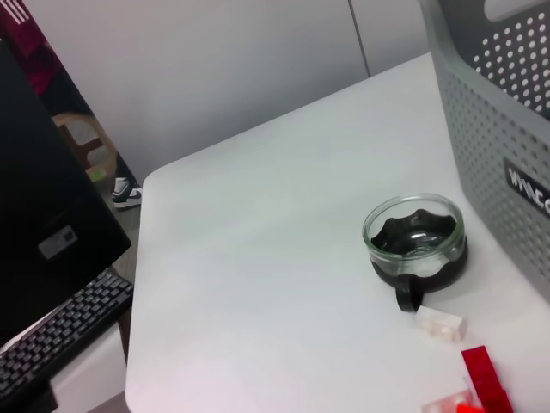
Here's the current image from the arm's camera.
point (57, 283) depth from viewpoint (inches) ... 29
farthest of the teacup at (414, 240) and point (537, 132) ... teacup at (414, 240)
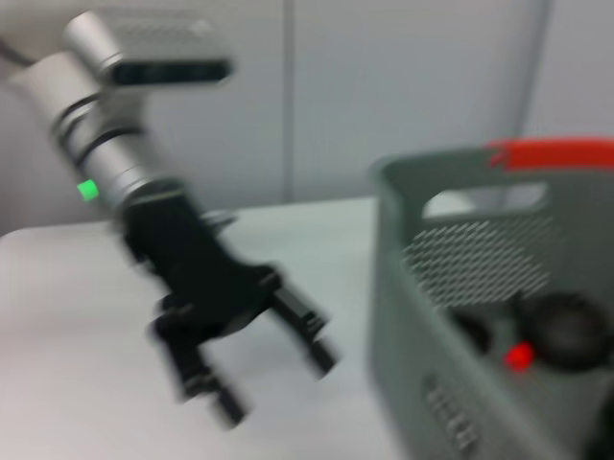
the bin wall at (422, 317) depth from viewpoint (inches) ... 14
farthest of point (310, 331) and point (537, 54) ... point (537, 54)
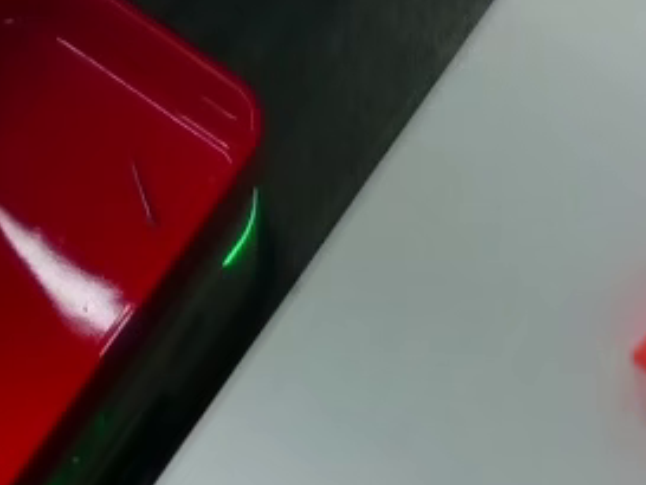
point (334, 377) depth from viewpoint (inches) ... 8
